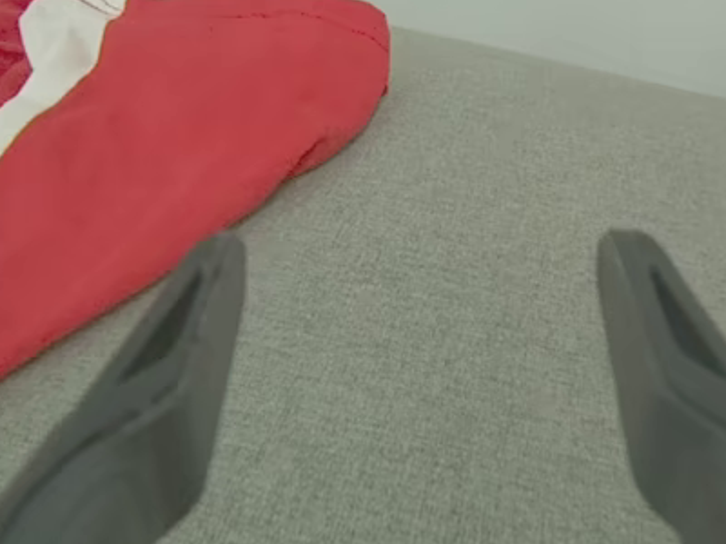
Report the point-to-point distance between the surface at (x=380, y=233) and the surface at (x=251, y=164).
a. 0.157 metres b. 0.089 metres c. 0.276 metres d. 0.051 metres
d
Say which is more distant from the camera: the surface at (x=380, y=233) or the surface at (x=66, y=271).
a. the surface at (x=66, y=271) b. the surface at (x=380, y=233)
b
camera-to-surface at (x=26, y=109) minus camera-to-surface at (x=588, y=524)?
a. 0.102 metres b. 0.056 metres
a
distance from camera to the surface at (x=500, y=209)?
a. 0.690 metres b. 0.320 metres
b
